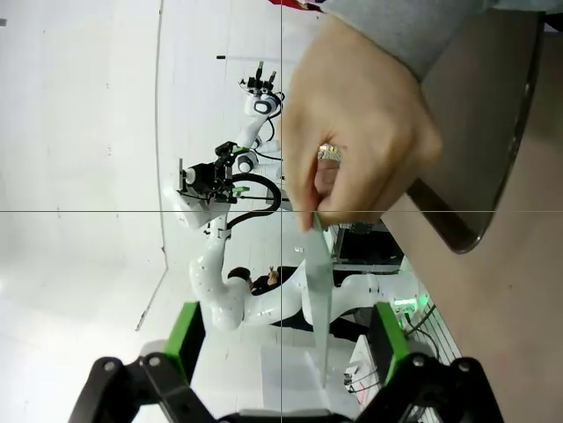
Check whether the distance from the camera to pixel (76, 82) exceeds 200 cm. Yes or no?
Yes
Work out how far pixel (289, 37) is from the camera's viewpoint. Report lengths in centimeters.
267 cm
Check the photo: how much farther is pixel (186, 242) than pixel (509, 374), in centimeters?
330 cm
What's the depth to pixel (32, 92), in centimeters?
268 cm
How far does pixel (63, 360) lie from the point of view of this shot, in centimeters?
235 cm
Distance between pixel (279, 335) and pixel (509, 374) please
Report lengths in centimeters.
311 cm
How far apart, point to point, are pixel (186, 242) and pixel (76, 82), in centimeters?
230 cm
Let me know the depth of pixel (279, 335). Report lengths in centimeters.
328 cm
